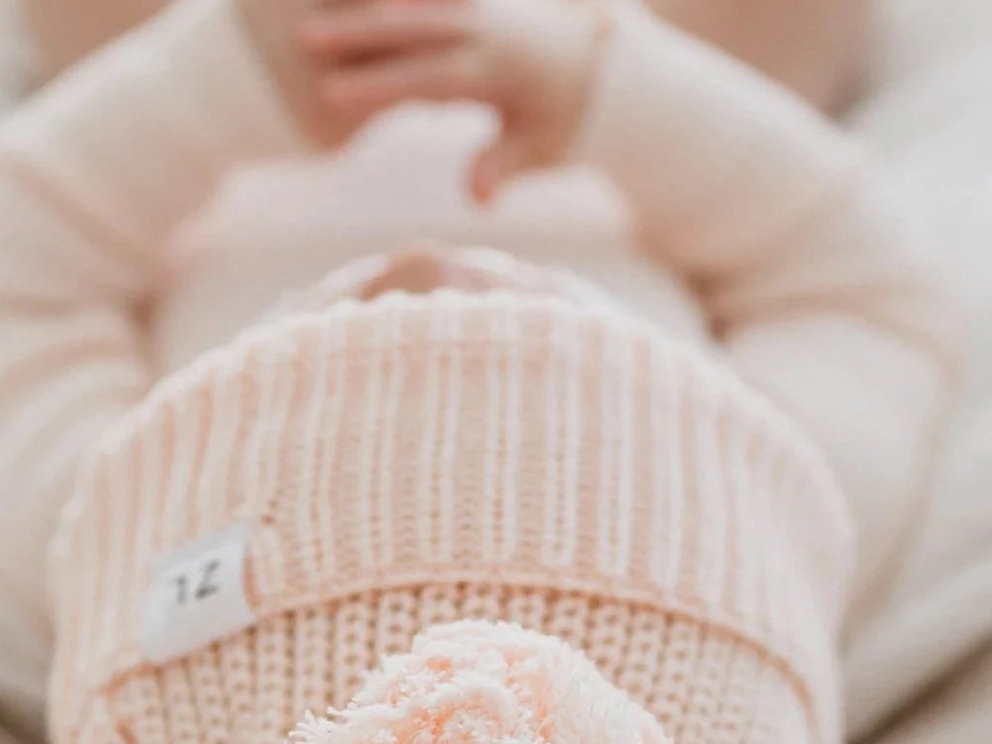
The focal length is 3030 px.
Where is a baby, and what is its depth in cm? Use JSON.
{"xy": [435, 509], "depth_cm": 58.3}
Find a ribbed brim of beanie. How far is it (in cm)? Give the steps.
Pixel: (458, 484)
Edges: (78, 490), (839, 497)
Size in pixels = √((839 − 78)² + (497 − 490)²) = 761 px
Physical size ≈ 15.1 cm
Depth = focal length × physical size / size in pixels = 3030 × 15.1 / 761 = 60.1 cm
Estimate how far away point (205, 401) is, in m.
0.611
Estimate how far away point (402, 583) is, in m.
0.576
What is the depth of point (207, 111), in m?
0.764
